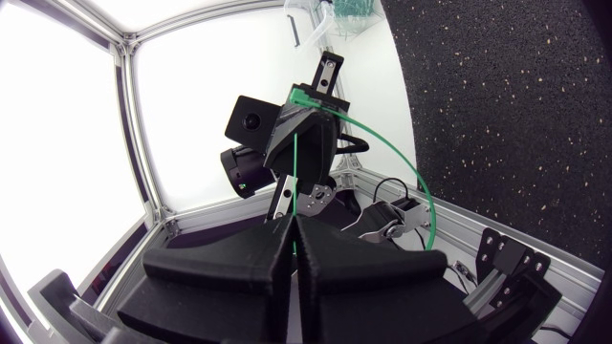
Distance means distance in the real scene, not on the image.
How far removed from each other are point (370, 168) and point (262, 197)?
38.8cm

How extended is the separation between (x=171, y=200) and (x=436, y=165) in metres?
0.841

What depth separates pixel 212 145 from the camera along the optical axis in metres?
0.724

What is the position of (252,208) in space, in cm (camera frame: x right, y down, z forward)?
(-15.5, 16.8, 74.5)

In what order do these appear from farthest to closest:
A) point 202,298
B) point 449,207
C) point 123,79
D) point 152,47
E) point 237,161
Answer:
point 152,47 → point 123,79 → point 449,207 → point 237,161 → point 202,298

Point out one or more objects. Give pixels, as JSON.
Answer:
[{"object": "strap", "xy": [295, 163]}]

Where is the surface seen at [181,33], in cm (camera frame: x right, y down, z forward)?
(-43.2, -47.5, 62.5)

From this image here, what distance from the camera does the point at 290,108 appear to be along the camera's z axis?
144mm

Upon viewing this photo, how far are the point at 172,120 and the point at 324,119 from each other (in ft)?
2.442

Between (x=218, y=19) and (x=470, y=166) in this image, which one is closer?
(x=470, y=166)

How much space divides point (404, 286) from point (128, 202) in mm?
764

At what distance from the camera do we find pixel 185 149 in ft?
2.300

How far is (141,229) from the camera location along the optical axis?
56.6 cm

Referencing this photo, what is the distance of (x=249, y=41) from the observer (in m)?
0.693

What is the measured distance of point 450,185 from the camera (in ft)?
1.194

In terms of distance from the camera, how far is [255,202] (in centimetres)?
74.3

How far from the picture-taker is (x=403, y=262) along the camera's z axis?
39mm

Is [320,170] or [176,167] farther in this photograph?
[176,167]
